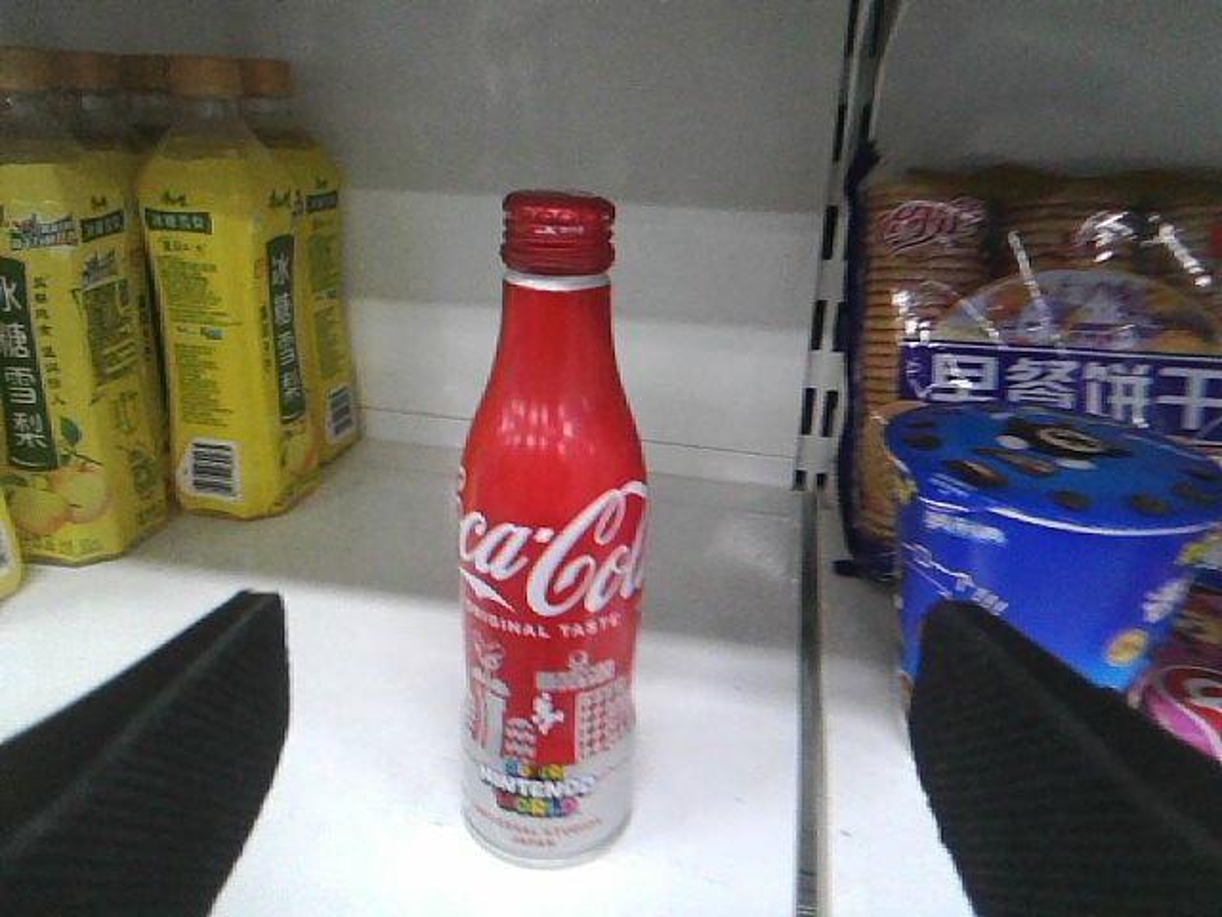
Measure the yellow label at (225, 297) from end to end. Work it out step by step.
Real span ≈ 16.7 cm
Edge pixels: (211, 156), (247, 515)
Apparent span = √((247 - 211)² + (515 - 156)²) = 361 px
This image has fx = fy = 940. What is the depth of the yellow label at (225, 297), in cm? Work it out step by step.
Depth = focal length × real span / apparent span = 940 × 16.7 / 361 = 43.5 cm
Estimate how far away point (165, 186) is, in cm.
41.4
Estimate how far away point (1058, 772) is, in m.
0.09
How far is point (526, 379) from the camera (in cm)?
23.3
